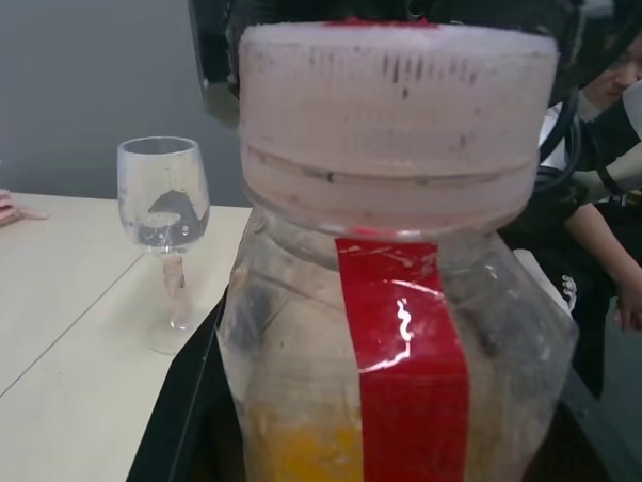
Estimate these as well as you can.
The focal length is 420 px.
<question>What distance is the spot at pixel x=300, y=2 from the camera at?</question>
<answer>7.1 centimeters.</answer>
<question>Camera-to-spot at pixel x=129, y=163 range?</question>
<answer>28.3 centimeters.</answer>
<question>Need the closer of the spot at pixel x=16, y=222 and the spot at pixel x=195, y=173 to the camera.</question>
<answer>The spot at pixel x=195, y=173.</answer>
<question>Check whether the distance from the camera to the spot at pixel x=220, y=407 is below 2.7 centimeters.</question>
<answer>Nope.</answer>
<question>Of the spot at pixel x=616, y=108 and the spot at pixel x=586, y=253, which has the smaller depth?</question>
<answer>The spot at pixel x=616, y=108.</answer>
